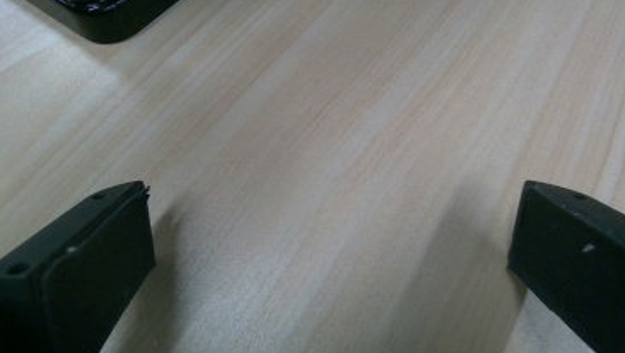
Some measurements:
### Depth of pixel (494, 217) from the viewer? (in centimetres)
10.6

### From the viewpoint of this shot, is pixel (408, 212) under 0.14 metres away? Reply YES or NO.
YES

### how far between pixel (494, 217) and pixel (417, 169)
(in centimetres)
2.4

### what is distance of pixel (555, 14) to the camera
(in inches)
5.6

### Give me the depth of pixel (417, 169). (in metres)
0.111

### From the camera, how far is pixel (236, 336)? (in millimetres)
89

